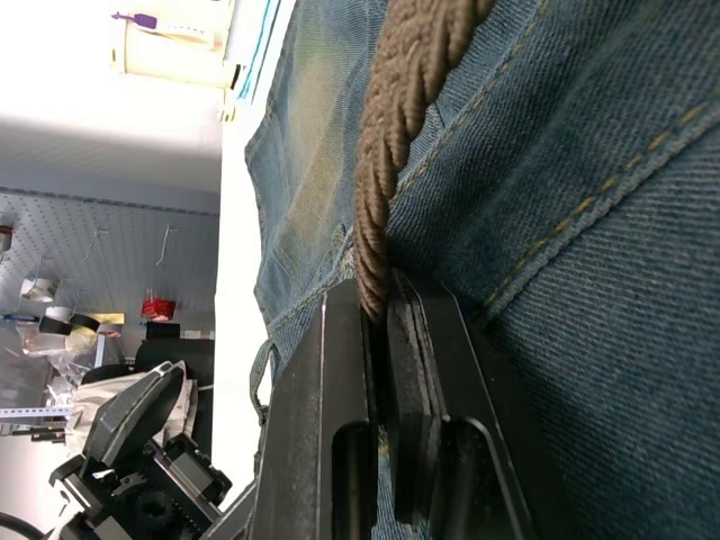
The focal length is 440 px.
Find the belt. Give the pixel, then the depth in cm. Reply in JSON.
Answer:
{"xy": [388, 169], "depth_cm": 7.1}

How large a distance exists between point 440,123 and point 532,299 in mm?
48

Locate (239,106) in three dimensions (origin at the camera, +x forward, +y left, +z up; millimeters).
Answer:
(726, 200, 267)

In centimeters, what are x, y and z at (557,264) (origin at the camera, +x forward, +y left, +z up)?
(7.8, -3.6, 0.0)

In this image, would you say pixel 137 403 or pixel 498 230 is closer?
pixel 498 230

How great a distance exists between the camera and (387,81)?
7.0cm

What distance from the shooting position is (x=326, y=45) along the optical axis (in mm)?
243

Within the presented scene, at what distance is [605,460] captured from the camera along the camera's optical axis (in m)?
0.068

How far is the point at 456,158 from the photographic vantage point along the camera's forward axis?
96 mm

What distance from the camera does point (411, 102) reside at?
0.065 metres

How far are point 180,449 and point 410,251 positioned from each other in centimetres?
17.1

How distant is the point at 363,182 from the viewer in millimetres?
75

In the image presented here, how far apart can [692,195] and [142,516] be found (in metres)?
0.226

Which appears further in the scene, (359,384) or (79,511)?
(79,511)

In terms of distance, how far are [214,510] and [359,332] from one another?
0.172m

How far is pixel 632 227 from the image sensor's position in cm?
6.9

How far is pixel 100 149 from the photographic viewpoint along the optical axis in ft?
3.026
